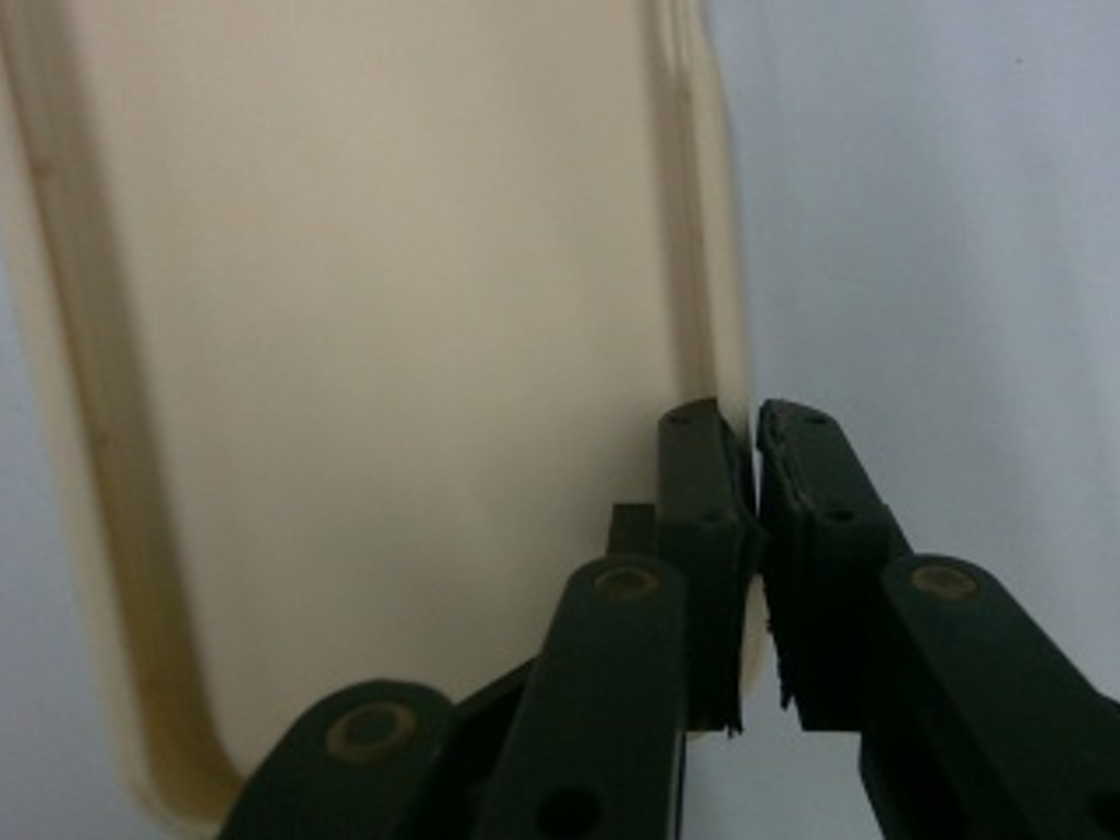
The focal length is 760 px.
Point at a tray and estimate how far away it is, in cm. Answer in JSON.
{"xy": [362, 211], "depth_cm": 8.5}
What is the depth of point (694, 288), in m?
0.10
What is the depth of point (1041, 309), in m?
0.12
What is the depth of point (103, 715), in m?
0.09
